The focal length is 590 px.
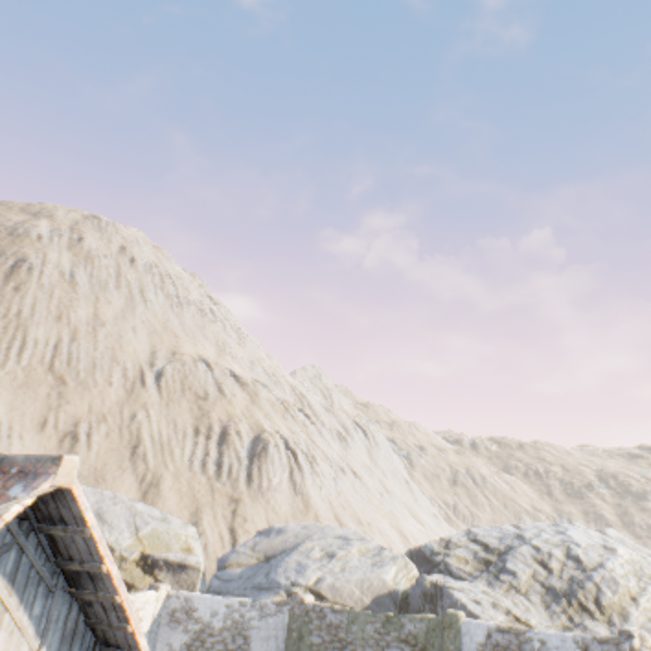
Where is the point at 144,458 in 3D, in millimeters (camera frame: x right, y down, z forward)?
(-14469, 10487, 53613)

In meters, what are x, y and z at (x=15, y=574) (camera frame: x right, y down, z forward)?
(-3.37, 2.69, 7.63)

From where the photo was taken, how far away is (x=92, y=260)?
271 feet

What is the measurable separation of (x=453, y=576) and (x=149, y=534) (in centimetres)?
1435

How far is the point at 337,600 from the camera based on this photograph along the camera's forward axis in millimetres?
26729

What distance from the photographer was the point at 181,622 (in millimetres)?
26448

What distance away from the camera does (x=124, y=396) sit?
202 ft

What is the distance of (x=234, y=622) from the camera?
1021 inches

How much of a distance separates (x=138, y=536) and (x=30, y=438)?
26359 millimetres

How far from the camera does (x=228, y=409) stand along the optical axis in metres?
65.2

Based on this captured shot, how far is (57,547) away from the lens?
789cm

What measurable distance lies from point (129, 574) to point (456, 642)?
1433 centimetres

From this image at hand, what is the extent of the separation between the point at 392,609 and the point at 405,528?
3968 cm

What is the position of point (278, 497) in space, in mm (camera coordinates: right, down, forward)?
(-3470, 14208, 54269)

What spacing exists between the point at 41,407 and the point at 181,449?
481 inches

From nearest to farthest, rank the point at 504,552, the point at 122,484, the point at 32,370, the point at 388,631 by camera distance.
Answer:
the point at 388,631, the point at 504,552, the point at 122,484, the point at 32,370

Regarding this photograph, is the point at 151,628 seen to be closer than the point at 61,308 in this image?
Yes

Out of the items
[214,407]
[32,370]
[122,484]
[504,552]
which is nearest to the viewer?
[504,552]

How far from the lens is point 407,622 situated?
75.5 feet

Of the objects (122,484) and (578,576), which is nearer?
(578,576)

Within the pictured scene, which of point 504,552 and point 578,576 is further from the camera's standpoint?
point 504,552

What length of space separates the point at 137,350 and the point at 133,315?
331 inches

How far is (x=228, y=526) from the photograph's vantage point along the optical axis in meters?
49.2
